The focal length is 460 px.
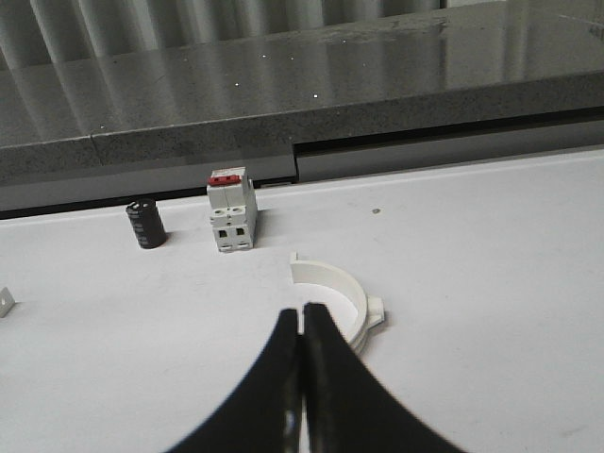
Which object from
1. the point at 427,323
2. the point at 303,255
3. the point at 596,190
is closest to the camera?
the point at 427,323

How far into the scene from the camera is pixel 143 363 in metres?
0.353

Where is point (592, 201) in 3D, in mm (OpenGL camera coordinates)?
(288, 14, -461)

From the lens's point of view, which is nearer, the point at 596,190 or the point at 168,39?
the point at 596,190

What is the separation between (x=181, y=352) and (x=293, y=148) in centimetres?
30.2

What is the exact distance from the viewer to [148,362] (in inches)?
13.90

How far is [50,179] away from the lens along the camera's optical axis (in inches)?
23.20

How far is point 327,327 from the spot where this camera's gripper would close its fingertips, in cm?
1.9

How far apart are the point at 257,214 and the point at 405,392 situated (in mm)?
279

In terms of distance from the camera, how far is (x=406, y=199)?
51.3cm

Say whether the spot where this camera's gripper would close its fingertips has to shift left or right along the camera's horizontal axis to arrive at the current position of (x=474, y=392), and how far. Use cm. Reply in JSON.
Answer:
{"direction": "right", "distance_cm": 10.7}

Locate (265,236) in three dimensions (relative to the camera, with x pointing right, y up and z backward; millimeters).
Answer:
(-35, -22, -487)

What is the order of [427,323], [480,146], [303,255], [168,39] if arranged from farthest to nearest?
[168,39] > [480,146] > [303,255] > [427,323]

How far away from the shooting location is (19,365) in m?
0.368

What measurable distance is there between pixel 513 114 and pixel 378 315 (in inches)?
12.60

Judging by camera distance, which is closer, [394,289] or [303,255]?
[394,289]

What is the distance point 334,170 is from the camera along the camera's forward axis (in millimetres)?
585

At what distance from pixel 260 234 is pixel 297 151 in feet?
0.470

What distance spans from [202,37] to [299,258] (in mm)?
794

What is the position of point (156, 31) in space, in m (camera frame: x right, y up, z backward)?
(-0.320, 0.412, -1.050)

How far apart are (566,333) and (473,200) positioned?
0.639 ft

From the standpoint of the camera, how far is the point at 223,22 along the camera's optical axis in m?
1.066

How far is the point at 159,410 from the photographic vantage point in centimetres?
31.4

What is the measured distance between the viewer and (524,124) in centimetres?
56.2

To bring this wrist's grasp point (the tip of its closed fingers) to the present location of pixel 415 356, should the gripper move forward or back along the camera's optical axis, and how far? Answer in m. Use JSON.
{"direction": "forward", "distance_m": 0.208}

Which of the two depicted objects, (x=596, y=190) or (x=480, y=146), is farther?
(x=480, y=146)

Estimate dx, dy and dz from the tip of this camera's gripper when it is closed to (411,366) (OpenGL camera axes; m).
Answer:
(0.073, -0.070, -0.200)
